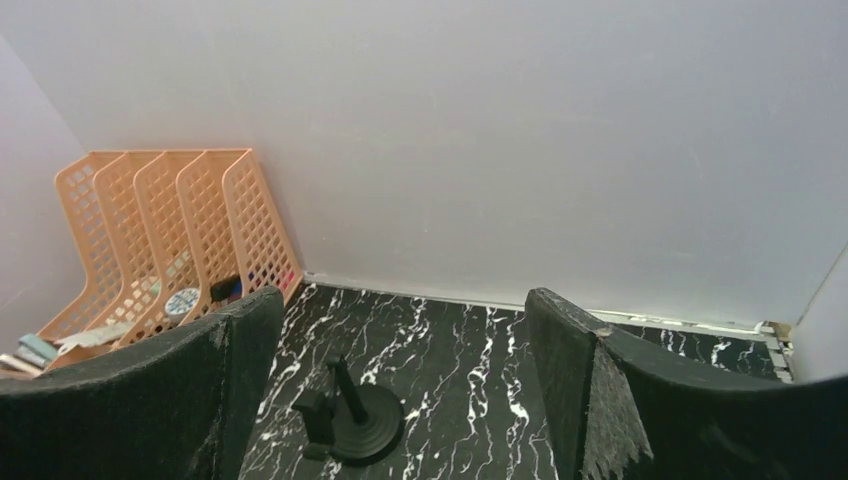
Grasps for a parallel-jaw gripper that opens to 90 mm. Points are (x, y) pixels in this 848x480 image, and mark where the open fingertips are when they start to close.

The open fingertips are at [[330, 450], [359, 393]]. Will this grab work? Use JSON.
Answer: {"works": false, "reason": "misses"}

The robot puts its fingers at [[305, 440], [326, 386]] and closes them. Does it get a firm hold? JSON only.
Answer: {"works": true}

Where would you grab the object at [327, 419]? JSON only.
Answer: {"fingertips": [[280, 426], [352, 401]]}

